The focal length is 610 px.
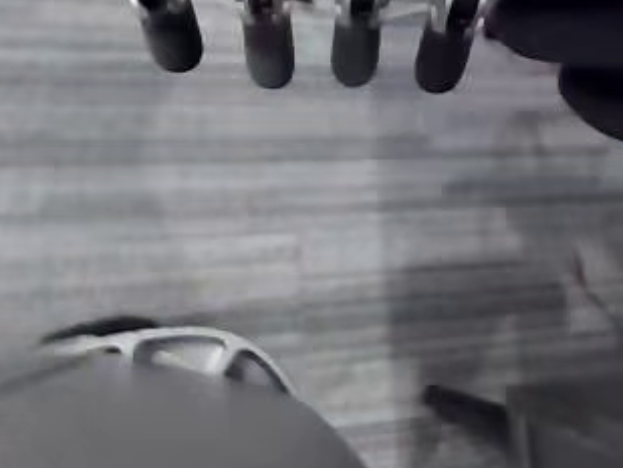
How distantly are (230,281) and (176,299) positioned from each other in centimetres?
5.6

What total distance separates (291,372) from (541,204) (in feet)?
1.14

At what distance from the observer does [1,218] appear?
582 mm

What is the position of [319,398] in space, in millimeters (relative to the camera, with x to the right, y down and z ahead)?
(10, 168, 636)

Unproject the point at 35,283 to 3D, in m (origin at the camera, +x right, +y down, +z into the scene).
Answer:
(-0.258, 0.045, 0.584)

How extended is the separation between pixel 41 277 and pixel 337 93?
0.35 m

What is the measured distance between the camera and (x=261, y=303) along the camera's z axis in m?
0.63

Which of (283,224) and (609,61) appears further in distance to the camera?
(283,224)

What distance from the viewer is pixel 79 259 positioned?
594mm

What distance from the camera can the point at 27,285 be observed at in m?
0.58

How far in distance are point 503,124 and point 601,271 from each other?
21.0 centimetres

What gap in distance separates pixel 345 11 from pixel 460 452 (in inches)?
23.67

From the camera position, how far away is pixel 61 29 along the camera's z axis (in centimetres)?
60.6

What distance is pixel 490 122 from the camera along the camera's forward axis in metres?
0.69

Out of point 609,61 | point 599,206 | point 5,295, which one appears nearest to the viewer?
point 609,61

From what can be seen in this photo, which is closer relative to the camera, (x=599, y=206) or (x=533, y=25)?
(x=533, y=25)

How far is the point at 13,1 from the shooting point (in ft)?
1.96

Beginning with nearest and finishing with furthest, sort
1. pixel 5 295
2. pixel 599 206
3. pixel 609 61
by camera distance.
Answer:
pixel 609 61 → pixel 5 295 → pixel 599 206

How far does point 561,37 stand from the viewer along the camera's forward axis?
0.06 metres

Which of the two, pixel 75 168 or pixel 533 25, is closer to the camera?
pixel 533 25

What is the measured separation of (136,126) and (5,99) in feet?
0.40

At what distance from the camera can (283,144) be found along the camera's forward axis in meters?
0.65

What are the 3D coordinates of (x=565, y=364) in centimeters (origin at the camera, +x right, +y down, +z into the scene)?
(29.2, 14.8, 69.6)
